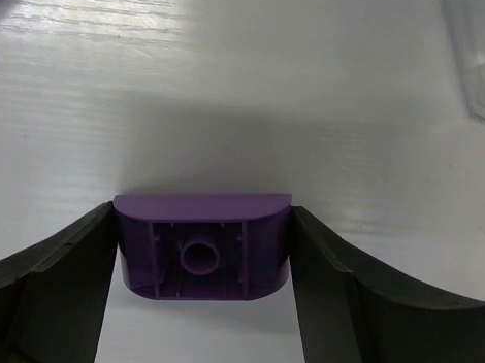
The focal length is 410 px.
I need the width of the purple brick near column 190, row 248. Answer in meters. 0.034
How much length does the purple brick near column 190, row 248 have in meters? 0.054
